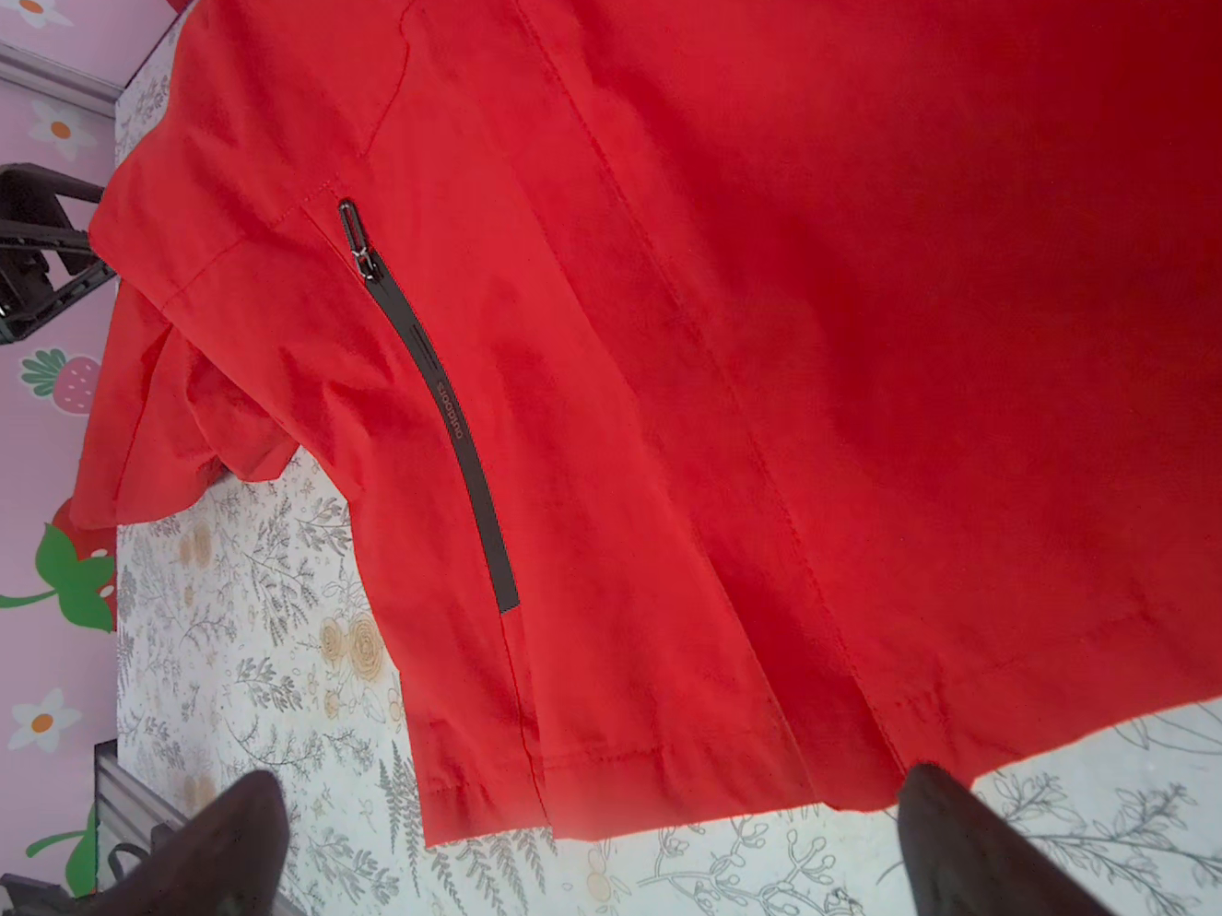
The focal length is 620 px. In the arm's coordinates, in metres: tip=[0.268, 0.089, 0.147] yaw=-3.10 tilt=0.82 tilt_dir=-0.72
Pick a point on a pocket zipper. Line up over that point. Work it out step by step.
Pocket zipper: pixel (374, 273)
Going straight down, the gripper lands at: (822, 669)
Offset right in the picture ≈ -0.216 m
Offset up in the picture ≈ 0.153 m
Picture right, in the arm's axes = (cos(yaw), sin(yaw)) = (cos(-3.10), sin(-3.10)) = (-0.999, -0.042)
Picture up, in the arm's axes = (-sin(yaw), cos(yaw)) = (0.042, -0.999)
Move = offset right × picture right + offset up × picture up = -0.216 × (-0.999, -0.042) + 0.153 × (0.042, -0.999) = (0.222, -0.144) m
Target = tip + move = (0.268, 0.089) + (0.222, -0.144) = (0.490, -0.055) m
Length of the move = √(0.222² + (-0.144)²) = 0.265 m
Lined up already (within 0.02 m)? 0.265 ≥ 0.02, so no
